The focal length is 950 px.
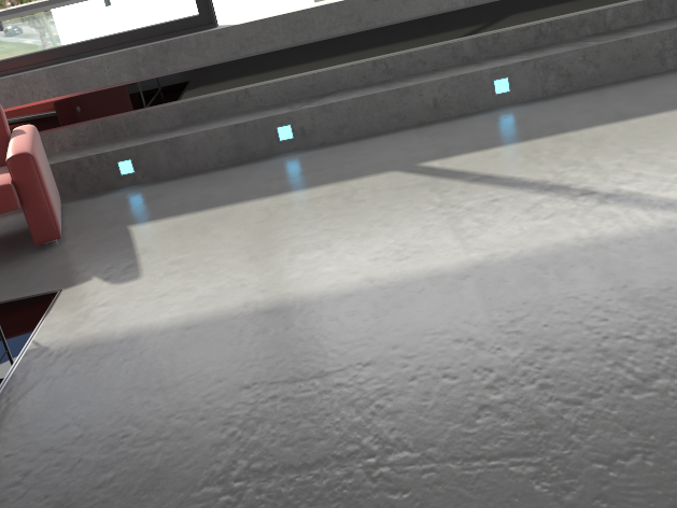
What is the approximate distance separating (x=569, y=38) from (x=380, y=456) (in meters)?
5.02

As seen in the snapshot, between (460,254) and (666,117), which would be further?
(666,117)

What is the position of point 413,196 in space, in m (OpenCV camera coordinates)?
(0.45, -0.35, 5.75)

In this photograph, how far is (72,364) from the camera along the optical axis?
454 cm

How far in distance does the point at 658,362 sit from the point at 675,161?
218cm

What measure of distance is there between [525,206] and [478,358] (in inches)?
64.8

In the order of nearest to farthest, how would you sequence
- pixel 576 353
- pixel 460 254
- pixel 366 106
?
1. pixel 576 353
2. pixel 460 254
3. pixel 366 106

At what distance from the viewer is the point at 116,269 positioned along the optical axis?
5662 millimetres

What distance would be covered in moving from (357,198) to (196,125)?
2.08m

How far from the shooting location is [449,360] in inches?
151

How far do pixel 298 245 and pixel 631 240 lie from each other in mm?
1812

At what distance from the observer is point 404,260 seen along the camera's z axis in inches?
192

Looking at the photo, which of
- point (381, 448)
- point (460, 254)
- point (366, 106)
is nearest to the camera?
point (381, 448)

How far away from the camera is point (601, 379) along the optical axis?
3.48 meters

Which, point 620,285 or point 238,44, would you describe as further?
point 238,44

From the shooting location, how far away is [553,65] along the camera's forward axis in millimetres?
7121

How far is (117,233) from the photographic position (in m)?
6.33

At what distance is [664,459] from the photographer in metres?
2.99

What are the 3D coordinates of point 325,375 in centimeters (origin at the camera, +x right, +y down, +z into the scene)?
(-5, 50, 393)

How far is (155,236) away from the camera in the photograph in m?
6.10

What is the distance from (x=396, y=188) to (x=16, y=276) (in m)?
2.45

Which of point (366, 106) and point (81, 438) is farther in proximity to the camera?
point (366, 106)

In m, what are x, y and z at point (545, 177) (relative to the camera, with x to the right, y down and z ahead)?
(1.19, -0.44, 5.58)
